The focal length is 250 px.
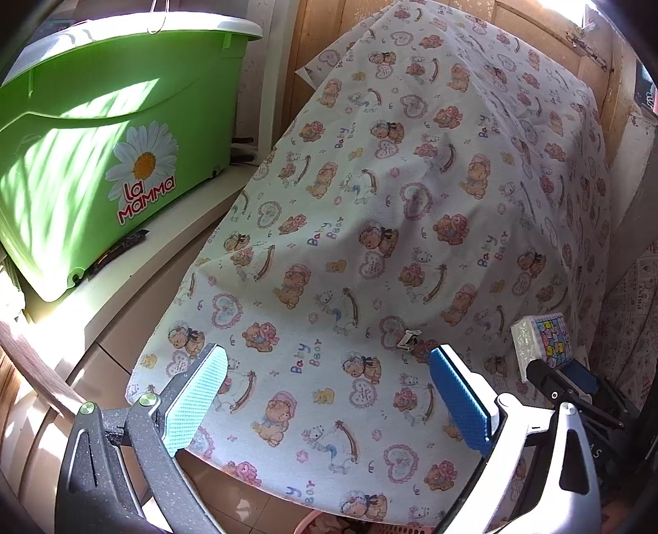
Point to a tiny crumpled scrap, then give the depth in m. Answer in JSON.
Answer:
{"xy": [407, 339], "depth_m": 0.237}

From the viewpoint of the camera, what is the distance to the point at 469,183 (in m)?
0.204

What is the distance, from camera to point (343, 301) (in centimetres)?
24.7

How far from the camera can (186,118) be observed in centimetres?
24.9

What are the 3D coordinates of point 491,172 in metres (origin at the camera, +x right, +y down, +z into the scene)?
(0.156, -0.097, 0.188)

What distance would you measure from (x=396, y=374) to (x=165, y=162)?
14.65 inches

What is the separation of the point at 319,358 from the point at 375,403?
0.218 ft

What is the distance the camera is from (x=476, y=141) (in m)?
0.194

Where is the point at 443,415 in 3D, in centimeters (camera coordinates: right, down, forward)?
(11.1, 13.6, 19.6)

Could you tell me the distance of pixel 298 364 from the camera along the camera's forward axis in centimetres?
21.8

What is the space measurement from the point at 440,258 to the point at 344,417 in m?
0.168

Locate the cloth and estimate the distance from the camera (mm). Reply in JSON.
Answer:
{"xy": [411, 205], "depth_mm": 212}

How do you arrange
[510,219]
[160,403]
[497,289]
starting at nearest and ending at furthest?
[160,403]
[510,219]
[497,289]

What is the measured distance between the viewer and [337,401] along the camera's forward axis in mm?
198

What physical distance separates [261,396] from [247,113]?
0.488 meters

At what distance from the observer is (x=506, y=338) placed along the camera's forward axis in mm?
233

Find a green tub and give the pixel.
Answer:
(82,164)

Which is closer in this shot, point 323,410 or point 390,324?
point 323,410

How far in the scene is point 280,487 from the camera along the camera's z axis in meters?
0.137

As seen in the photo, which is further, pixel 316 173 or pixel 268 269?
pixel 316 173
